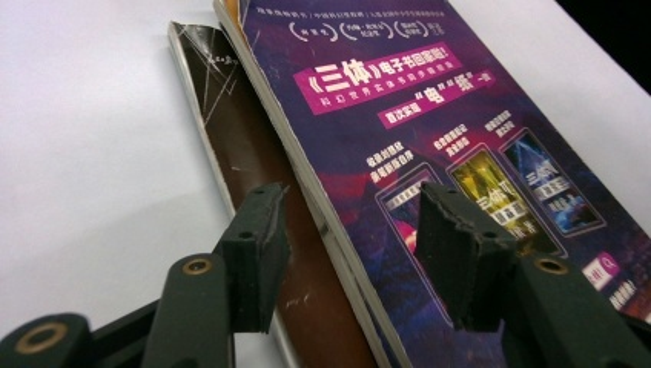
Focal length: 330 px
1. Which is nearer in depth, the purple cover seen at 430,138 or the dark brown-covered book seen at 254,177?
The dark brown-covered book
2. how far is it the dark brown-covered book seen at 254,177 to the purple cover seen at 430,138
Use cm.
9.2 centimeters
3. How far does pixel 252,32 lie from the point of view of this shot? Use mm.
158 millimeters
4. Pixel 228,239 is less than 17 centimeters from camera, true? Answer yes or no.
Yes
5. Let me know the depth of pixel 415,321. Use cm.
12.1 centimeters
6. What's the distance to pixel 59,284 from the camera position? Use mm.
105 millimeters
